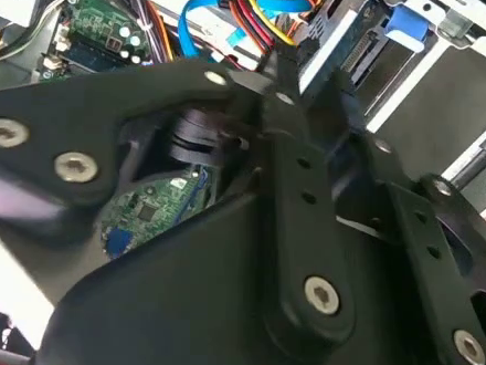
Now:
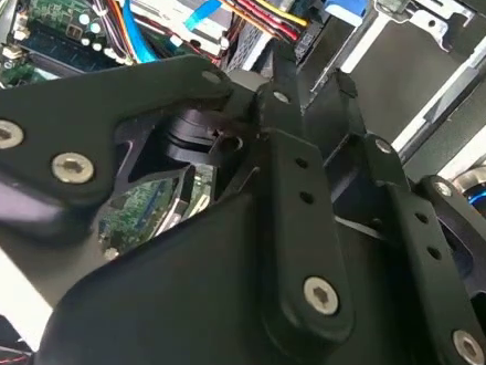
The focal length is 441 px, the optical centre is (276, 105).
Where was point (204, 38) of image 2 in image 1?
[245, 54]
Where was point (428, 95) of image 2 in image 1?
out of view
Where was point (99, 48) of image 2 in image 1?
[138, 60]
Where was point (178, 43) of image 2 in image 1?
[219, 59]
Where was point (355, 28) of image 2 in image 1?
[413, 53]
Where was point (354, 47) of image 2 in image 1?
[410, 72]
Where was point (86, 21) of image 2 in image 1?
[126, 34]
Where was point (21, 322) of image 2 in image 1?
on the gripper
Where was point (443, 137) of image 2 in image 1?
out of view
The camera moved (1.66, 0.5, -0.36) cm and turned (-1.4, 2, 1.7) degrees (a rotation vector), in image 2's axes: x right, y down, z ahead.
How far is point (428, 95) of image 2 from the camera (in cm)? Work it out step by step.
Match in image 1: out of view, so can't triangulate
Depth: about 20.9 cm
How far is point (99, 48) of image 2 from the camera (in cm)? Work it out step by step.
Match in image 1: (138, 60)
Lens distortion: small
Without the rotation = (138, 60) rotated by (1.4, -2, -1.7) degrees = (119, 53)
Parallax in x = 119 - 99 = 20 px
Pixels from centre = 119 - 276 = -157 px
Depth = (focal length * move right - pixels from centre * move ahead) / parallax = (441 * 1.66 - (-157) * (-0.36)) / 20 = (732.06 - 56.52) / 20 = 675.54 / 20 = 33.8 cm
